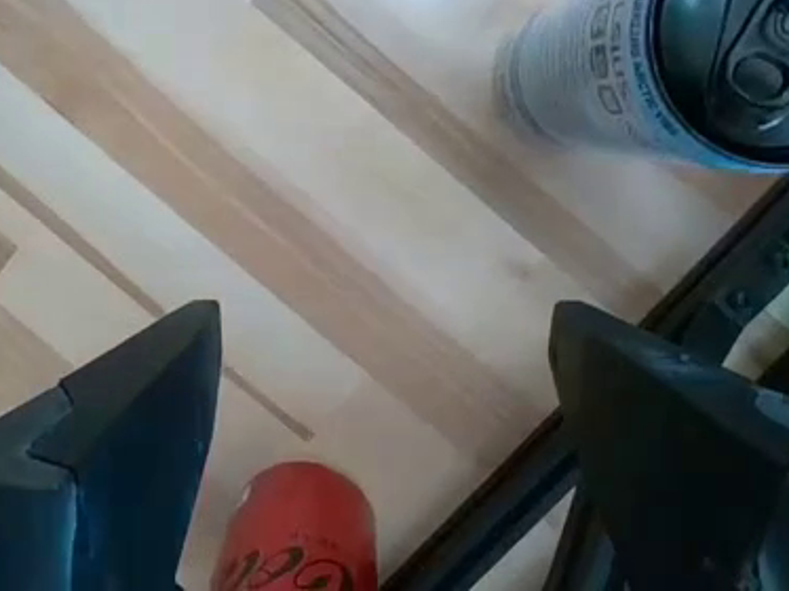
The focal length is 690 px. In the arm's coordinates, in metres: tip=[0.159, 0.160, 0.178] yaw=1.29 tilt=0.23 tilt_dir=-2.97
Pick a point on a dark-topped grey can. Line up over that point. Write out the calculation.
Dark-topped grey can: pixel (743, 26)
Going straight down, the gripper lands at: (392, 191)
Offset right in the image ≈ 0.066 m
Offset up in the image ≈ 0.050 m
Image right, in the arm's axes = (cos(yaw), sin(yaw)) = (cos(1.29), sin(1.29)) = (0.277, 0.961)
Image up, in the arm's axes = (-sin(yaw), cos(yaw)) = (-0.961, 0.277)
Move = offset right · image right + offset up · image up = 0.066 · (0.277, 0.961) + 0.050 · (-0.961, 0.277) = (-0.030, 0.077) m
Goal = tip + move = (0.159, 0.160) + (-0.030, 0.077) = (0.129, 0.237) m
Distance to move = √((-0.030)² + 0.077²) = 0.083 m
Lined up before moving (within 0.02 m)? 0.083 ≥ 0.02, so no
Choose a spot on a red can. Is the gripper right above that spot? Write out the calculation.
Red can: pixel (292, 524)
Going straight down, the gripper lands at: (392, 191)
Offset right in the image ≈ -0.035 m
Offset up in the image ≈ -0.121 m
Image right, in the arm's axes = (cos(yaw), sin(yaw)) = (cos(1.29), sin(1.29)) = (0.277, 0.961)
Image up, in the arm's axes = (-sin(yaw), cos(yaw)) = (-0.961, 0.277)
Move = offset right · image right + offset up · image up = -0.035 · (0.277, 0.961) + (-0.121) · (-0.961, 0.277) = (0.107, -0.067) m
Goal = tip + move = (0.159, 0.160) + (0.107, -0.067) = (0.266, 0.093) m
Distance to move = √(0.107² + (-0.067)²) = 0.126 m
Lined up (within 0.02 m)? 0.126 ≥ 0.02, so no
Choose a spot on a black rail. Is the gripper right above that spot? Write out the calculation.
Black rail: pixel (714, 300)
Going straight down, the gripper lands at: (392, 191)
Offset right in the image ≈ 0.124 m
Offset up in the image ≈ -0.038 m
Image right, in the arm's axes = (cos(yaw), sin(yaw)) = (cos(1.29), sin(1.29)) = (0.277, 0.961)
Image up, in the arm's axes = (-sin(yaw), cos(yaw)) = (-0.961, 0.277)
Move = offset right · image right + offset up · image up = 0.124 · (0.277, 0.961) + (-0.038) · (-0.961, 0.277) = (0.071, 0.109) m
Goal = tip + move = (0.159, 0.160) + (0.071, 0.109) = (0.230, 0.269) m
Distance to move = √(0.071² + 0.109²) = 0.130 m
Lined up (within 0.02 m)? 0.130 ≥ 0.02, so no
